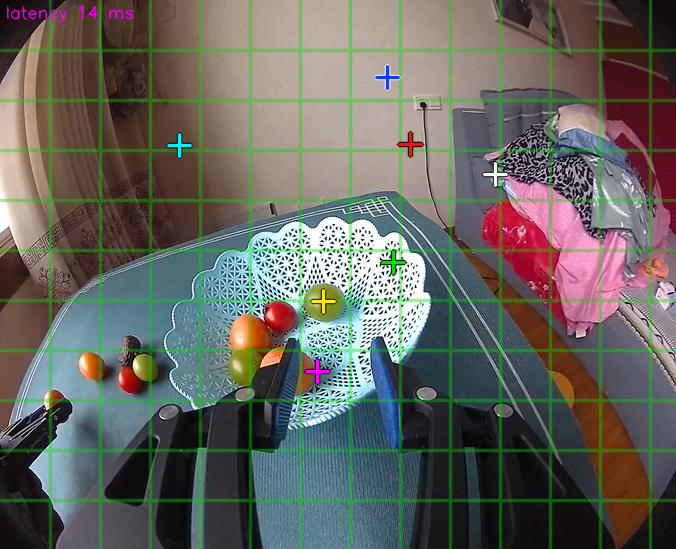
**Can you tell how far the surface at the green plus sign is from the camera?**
22.1 centimeters

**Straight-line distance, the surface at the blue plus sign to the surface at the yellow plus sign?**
140.2 centimeters

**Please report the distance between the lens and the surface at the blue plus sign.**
105.8 centimeters

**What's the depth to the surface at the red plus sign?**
129.5 centimeters

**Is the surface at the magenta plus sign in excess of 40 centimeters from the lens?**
no

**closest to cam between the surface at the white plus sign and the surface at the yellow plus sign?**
the surface at the yellow plus sign

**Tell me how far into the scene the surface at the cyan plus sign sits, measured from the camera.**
104.7 centimeters

